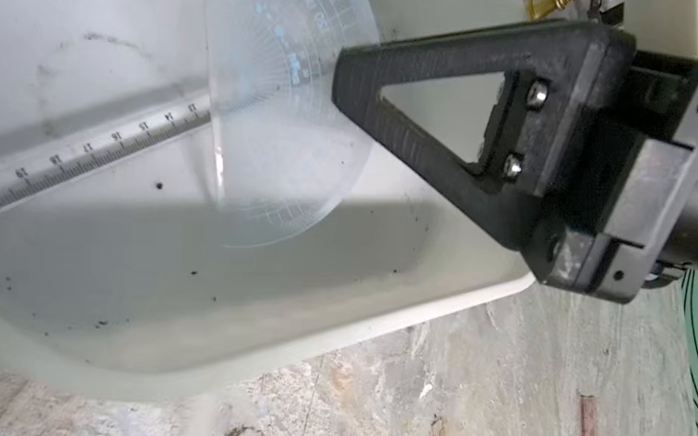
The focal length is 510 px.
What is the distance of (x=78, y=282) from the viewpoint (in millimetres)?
163

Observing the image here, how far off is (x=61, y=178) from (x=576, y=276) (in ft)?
0.53

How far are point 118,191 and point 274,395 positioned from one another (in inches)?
3.48

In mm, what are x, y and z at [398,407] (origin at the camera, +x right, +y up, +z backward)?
(25, -89, -243)

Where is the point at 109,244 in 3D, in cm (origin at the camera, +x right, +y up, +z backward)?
(-7.5, -1.0, -17.1)

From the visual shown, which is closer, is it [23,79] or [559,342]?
[23,79]

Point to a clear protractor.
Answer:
(285, 93)

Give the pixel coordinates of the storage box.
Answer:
(144, 351)

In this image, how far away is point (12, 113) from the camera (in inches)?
6.37

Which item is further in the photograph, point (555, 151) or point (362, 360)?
point (362, 360)

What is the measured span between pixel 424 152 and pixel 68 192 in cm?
11.4

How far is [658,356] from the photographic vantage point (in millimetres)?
521

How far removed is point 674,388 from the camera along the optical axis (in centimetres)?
54.4

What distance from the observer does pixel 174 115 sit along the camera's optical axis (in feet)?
0.64

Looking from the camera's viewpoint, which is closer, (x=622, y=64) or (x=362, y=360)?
(x=622, y=64)

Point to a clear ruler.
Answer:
(82, 161)

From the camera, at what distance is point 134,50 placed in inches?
7.50

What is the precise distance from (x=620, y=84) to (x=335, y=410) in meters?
0.16

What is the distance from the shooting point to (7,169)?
15.8cm

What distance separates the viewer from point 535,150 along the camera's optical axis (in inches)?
6.73
